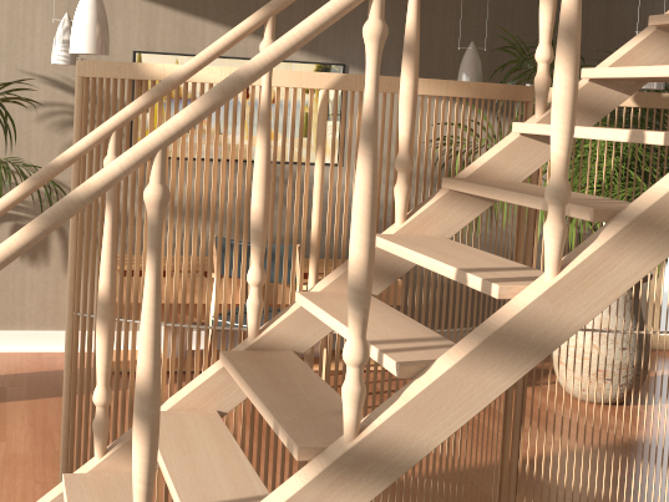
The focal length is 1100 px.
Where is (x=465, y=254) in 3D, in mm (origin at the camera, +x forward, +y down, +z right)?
(2838, 8, 331)

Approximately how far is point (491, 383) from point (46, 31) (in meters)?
4.70

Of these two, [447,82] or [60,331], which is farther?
[60,331]

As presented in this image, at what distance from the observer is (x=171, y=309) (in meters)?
6.16

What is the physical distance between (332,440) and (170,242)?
114 cm

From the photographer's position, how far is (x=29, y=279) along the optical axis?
254 inches

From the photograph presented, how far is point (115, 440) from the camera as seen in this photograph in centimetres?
340

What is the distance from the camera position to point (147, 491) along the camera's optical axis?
215 cm

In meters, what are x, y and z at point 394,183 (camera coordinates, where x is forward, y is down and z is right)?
(3.36, -0.20, 0.18)

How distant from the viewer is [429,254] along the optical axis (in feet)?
9.17

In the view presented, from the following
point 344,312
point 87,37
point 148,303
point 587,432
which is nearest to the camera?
point 148,303

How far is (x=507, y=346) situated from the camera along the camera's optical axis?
2.31 metres

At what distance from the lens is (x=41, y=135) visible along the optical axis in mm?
6356

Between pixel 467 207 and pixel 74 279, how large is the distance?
122cm

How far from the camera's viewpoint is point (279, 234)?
10.8ft

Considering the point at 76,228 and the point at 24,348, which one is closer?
the point at 76,228

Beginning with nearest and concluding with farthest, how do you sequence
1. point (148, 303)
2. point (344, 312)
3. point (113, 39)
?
1. point (148, 303)
2. point (344, 312)
3. point (113, 39)

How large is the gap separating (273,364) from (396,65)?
4.23 m

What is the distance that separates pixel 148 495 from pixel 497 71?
17.7 feet

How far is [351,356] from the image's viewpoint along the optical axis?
7.32ft

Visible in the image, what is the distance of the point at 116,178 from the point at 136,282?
1.31 metres

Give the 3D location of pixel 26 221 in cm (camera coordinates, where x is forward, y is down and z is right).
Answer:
(640, -17, -181)

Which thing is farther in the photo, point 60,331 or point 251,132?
point 60,331
